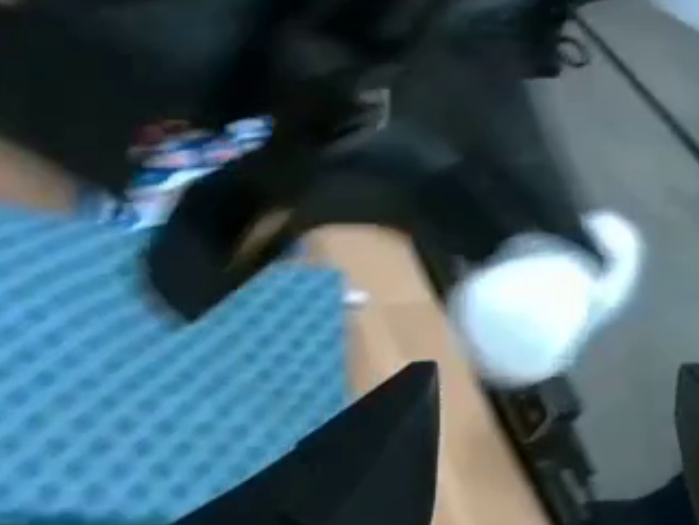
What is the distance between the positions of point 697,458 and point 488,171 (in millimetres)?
107

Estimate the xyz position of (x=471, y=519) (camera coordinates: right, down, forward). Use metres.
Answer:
(0.084, 0.176, 0.472)

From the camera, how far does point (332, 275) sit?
22.91 inches

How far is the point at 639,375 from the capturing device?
1469 millimetres

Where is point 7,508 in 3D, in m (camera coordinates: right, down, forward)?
(-0.175, 0.129, 0.407)

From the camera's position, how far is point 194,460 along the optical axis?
17.14 inches

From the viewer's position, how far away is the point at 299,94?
0.189 meters

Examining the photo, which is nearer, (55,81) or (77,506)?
(55,81)

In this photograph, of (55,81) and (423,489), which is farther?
(55,81)

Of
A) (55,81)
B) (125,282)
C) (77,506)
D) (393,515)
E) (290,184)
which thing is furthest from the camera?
(125,282)

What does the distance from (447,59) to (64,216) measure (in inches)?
17.36

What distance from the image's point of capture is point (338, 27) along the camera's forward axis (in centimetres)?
19.1

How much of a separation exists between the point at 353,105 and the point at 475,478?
37.7 cm

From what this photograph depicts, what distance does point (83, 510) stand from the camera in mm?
406

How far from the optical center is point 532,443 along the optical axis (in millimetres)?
513

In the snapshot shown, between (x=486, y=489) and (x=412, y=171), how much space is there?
14.25 inches

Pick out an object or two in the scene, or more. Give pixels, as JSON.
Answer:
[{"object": "held tube", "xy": [534, 297]}]

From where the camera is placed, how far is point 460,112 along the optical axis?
0.183 meters
